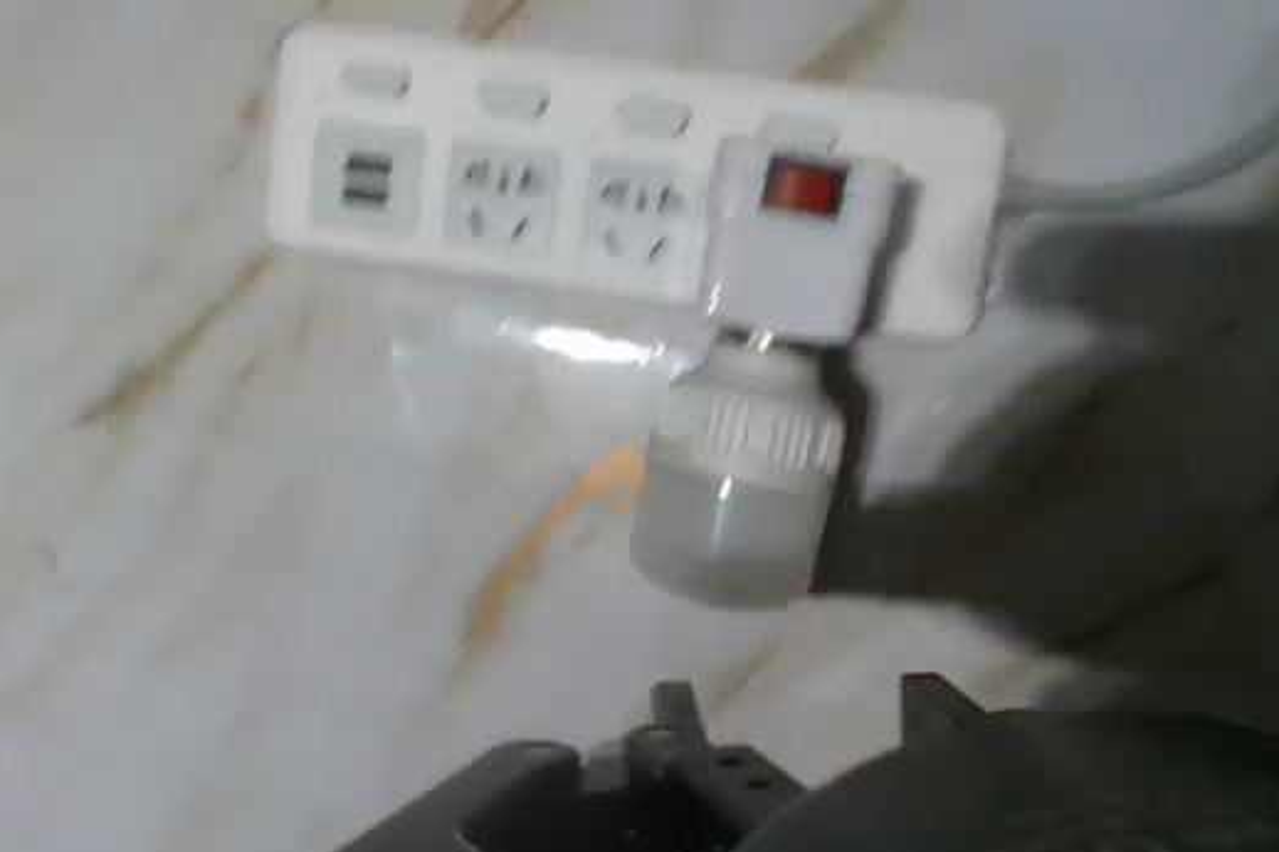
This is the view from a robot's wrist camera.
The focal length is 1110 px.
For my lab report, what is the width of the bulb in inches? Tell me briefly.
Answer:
The estimated width of the bulb is 1.8 in.
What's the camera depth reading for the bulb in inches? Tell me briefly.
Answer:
From the lens, the bulb is about 10.6 in away.
